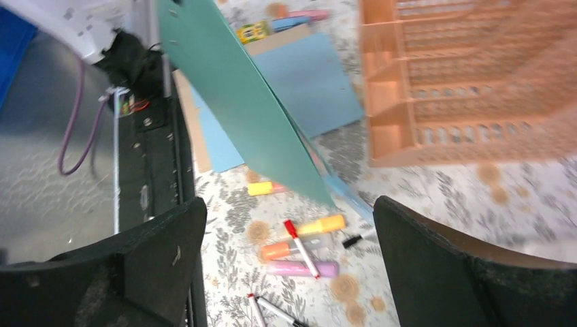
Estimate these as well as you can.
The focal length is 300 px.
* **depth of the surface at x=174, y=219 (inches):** 4
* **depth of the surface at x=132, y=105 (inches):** 25
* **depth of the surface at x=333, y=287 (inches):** 19
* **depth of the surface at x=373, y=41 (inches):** 22
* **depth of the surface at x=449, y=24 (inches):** 23
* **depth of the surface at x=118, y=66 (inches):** 21
